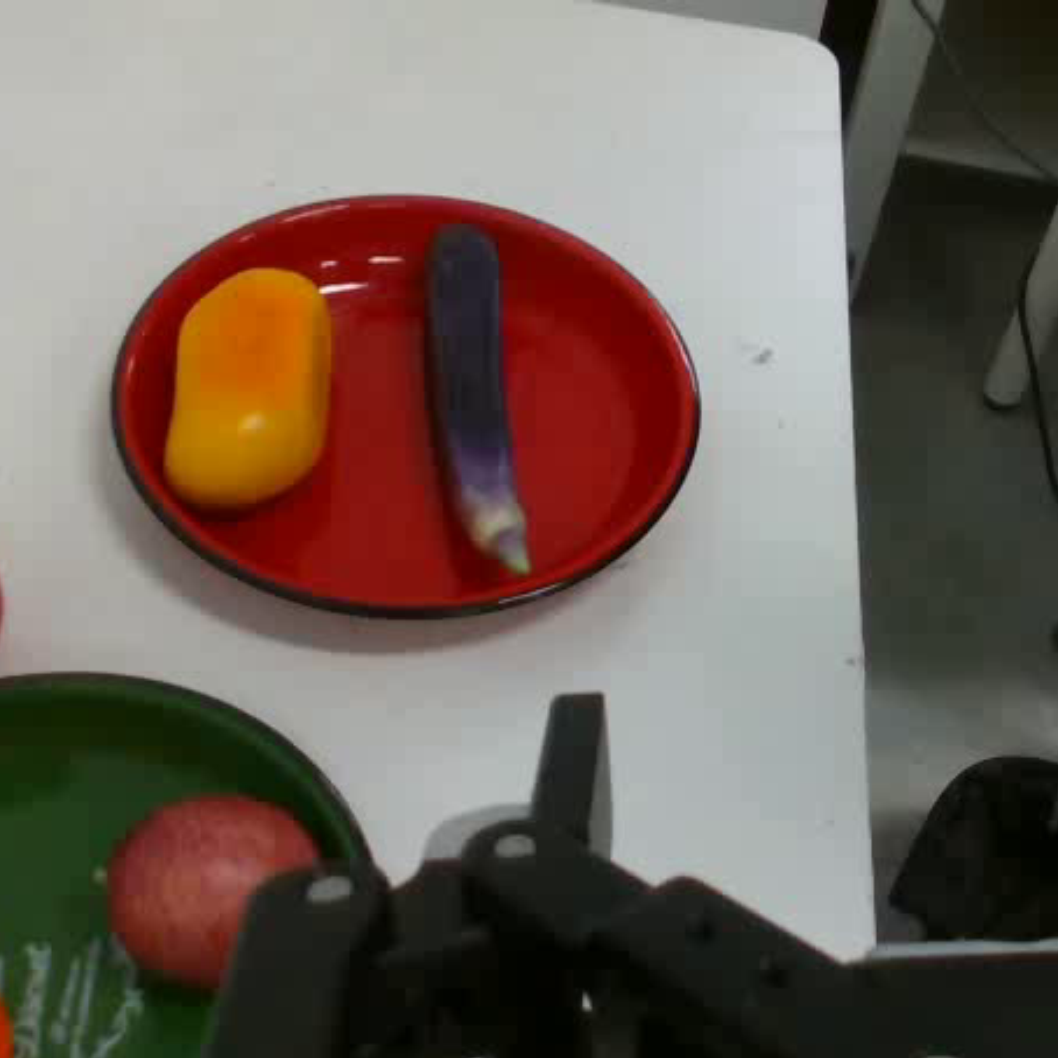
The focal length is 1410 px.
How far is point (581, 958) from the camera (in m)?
0.12
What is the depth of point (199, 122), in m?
0.74
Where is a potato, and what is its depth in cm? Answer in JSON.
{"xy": [199, 882], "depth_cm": 43.7}
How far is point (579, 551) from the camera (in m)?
0.59
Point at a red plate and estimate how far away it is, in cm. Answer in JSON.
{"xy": [604, 397], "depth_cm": 65.2}
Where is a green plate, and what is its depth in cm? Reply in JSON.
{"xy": [80, 767], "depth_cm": 49.8}
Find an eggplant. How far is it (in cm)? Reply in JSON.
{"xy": [471, 388], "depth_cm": 59.9}
